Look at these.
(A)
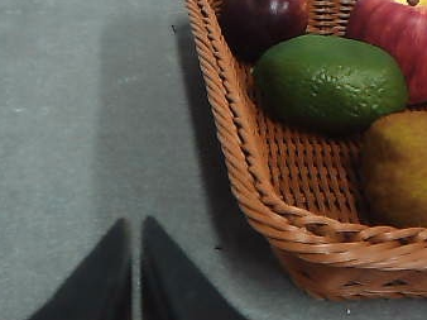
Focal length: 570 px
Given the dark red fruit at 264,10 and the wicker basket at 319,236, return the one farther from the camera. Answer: the dark red fruit
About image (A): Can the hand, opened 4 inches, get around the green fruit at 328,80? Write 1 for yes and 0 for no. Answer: 1
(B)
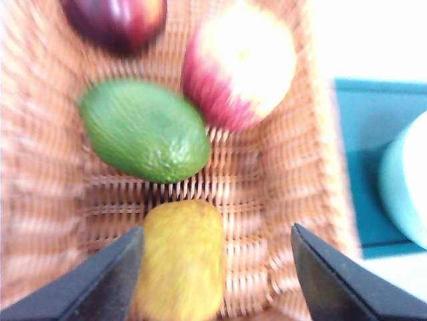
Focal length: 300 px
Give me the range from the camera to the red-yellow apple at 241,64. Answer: 7.0 inches
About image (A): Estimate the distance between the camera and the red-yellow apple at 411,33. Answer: 13.3 inches
